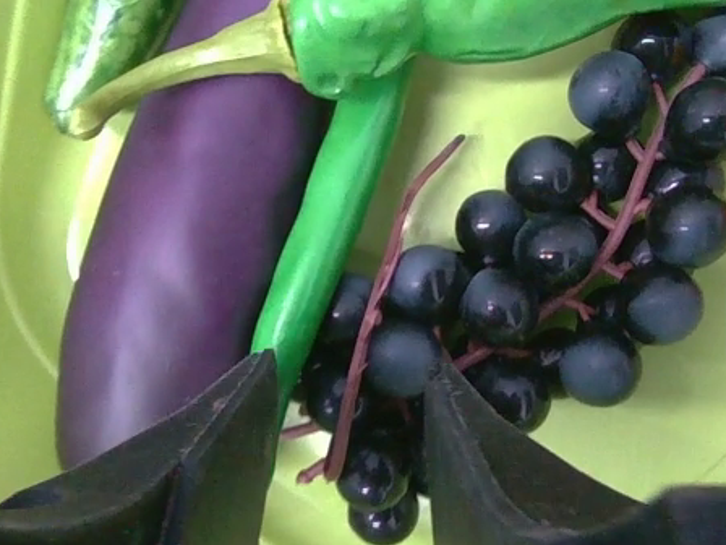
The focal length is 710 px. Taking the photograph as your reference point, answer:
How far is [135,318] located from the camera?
155 millimetres

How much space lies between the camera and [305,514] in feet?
0.66

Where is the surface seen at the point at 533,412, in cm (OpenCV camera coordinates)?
(3.9, 3.2, 16.0)

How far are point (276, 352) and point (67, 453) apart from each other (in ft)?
0.18

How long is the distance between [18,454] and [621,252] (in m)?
0.15

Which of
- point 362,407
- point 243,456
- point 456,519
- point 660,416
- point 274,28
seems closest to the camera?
point 456,519

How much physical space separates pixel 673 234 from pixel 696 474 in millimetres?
74

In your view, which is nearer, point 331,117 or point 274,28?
point 274,28

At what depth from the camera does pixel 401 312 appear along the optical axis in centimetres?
16.2

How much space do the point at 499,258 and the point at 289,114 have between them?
5.9 centimetres

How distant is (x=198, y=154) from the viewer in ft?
0.51

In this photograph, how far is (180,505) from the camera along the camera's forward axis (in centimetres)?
7.9

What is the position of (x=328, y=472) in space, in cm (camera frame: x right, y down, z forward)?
(-0.8, 4.7, 16.6)

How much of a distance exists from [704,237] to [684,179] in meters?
0.02

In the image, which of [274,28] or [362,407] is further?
[362,407]

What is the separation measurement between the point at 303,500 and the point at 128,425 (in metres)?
0.06

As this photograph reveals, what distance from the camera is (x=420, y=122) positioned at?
0.606 ft

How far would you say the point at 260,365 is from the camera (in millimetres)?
135

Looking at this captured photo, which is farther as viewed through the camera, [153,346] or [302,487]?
[302,487]

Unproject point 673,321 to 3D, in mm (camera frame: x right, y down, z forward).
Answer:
(67, 11, 150)

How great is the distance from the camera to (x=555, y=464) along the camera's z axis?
0.09 m

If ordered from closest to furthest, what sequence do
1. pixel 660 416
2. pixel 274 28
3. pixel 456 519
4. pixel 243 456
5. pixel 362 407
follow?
1. pixel 456 519
2. pixel 243 456
3. pixel 274 28
4. pixel 362 407
5. pixel 660 416

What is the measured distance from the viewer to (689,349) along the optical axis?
182mm
